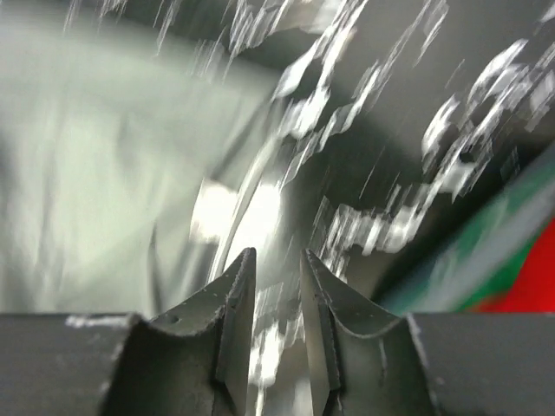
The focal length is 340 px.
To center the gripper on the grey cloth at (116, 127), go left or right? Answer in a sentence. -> With respect to the fingers, the grey cloth at (116, 127) is located on the left.
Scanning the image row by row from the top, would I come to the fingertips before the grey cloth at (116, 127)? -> No.
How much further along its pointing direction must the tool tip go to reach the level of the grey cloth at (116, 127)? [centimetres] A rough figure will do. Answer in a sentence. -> The approach depth from the fingertips to the grey cloth at (116, 127) is about 13 cm.
